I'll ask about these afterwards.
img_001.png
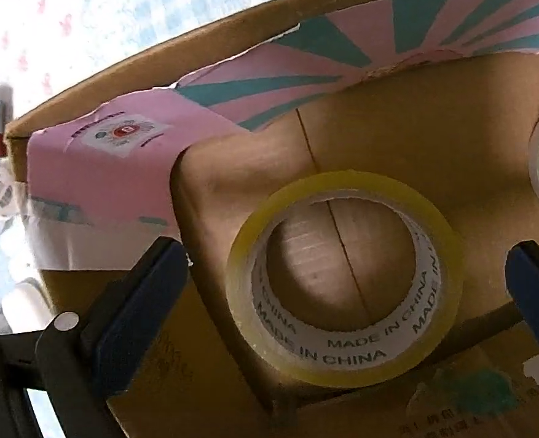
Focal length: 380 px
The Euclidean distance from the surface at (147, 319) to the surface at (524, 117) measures 17.9 cm.
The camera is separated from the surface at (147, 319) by 9.5 cm.
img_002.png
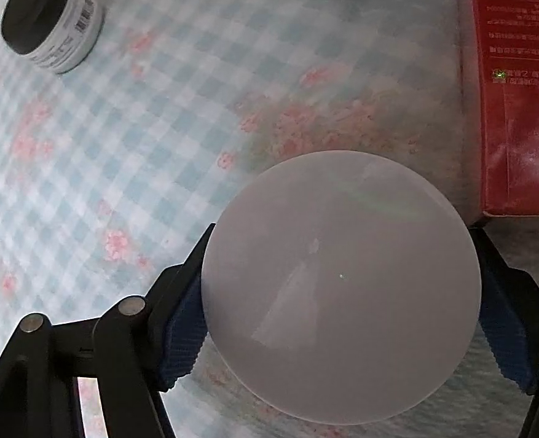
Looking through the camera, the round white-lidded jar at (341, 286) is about 8.3 cm away.
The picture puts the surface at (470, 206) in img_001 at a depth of 16.0 cm.
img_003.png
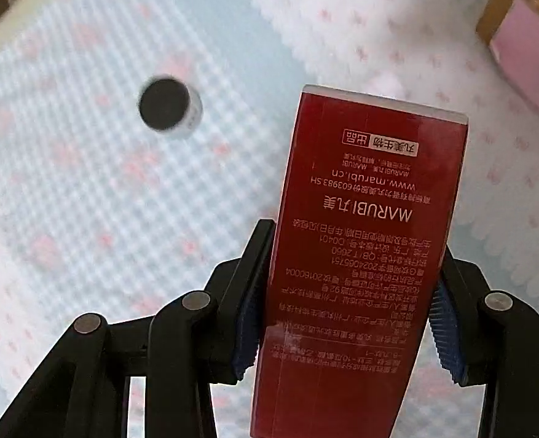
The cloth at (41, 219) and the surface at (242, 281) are 40.0 cm apart.
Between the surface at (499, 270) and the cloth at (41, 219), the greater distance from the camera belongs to the cloth at (41, 219).
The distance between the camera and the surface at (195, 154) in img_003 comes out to 35.9 cm.
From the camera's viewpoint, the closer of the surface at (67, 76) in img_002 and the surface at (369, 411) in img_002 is the surface at (369, 411) in img_002.
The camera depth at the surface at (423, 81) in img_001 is 15.5 cm.
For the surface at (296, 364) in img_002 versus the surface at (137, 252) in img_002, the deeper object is the surface at (137, 252) in img_002.
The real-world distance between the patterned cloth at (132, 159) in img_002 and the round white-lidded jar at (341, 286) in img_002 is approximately 10.8 cm.
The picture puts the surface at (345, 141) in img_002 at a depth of 12.2 cm.
